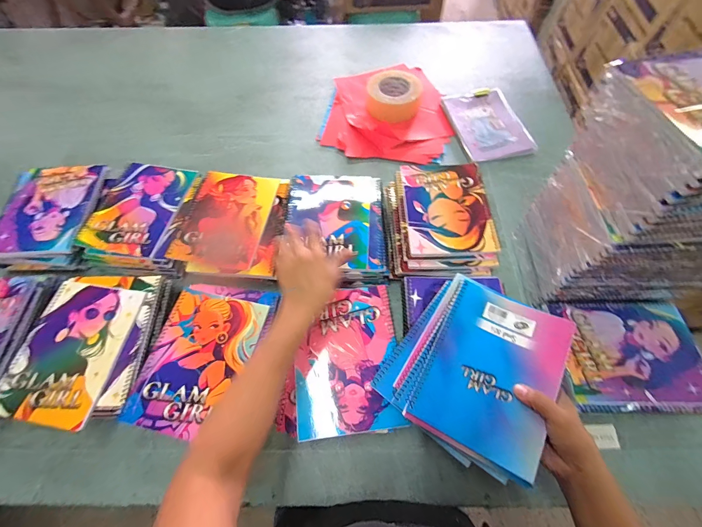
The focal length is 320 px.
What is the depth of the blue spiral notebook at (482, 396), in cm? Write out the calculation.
Edge pixels: (528, 306), (466, 454)
Actual span ≈ 20.2 cm
Span in the image = √((528 - 466)² + (454 - 306)²) = 160 px
Distance from the camera = focal length · actual span / span in the image = 320 · 20.2 / 160 = 40.4 cm
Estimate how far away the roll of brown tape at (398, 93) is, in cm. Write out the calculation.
Edge pixels: (366, 90), (422, 90)
Actual span ≈ 13.6 cm
Span in the image = 422 - 366 = 56 px
Distance from the camera = focal length · actual span / span in the image = 320 · 13.6 / 56 = 77.7 cm
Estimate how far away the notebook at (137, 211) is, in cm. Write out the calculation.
Edge pixels: (77, 244), (198, 173)
Actual span ≈ 26.1 cm
Span in the image = √((198 - 77)² + (244 - 173)²) = 140 px
Distance from the camera = focal length · actual span / span in the image = 320 · 26.1 / 140 = 59.7 cm
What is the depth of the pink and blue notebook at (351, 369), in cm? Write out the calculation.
Edge pixels: (351, 288), (351, 435)
Actual span ≈ 20.7 cm
Span in the image = 435 - 288 = 147 px
Distance from the camera = focal length · actual span / span in the image = 320 · 20.7 / 147 = 45.1 cm
